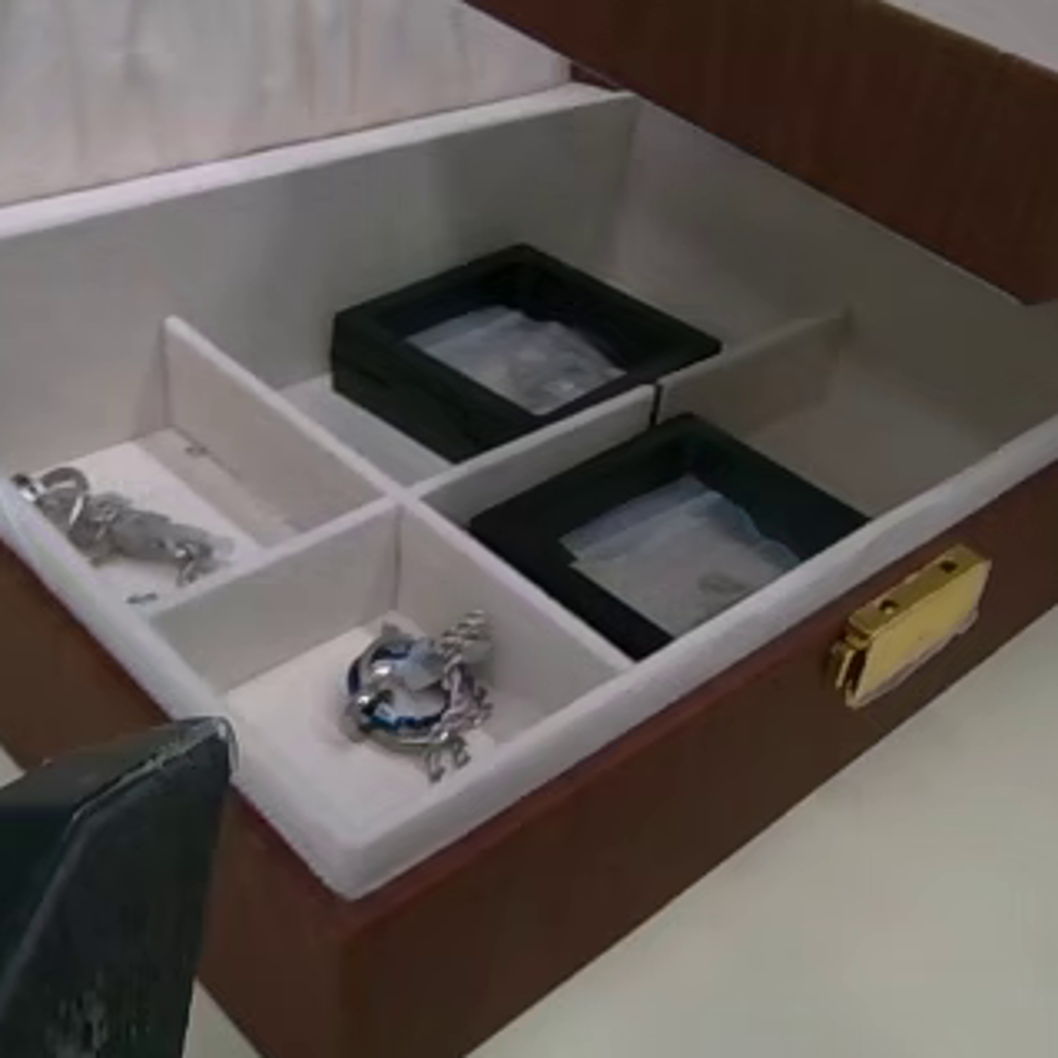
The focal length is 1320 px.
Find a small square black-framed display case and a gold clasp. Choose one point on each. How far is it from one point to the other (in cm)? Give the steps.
Small square black-framed display case: pixel (386, 373), depth ≈ 30.1 cm
Gold clasp: pixel (893, 635), depth ≈ 20.7 cm
Offset across the image ≈ 11.1 cm
Depth offset = 30.1 - 20.7 = 9.4 cm
Straight-line distance = sqrt(offset across the image^2 + depth offset^2) = sqrt(11.1^2 + 9.4^2) = 14.5 cm
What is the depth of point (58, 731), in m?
0.195
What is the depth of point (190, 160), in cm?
28.8
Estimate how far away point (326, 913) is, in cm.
14.7
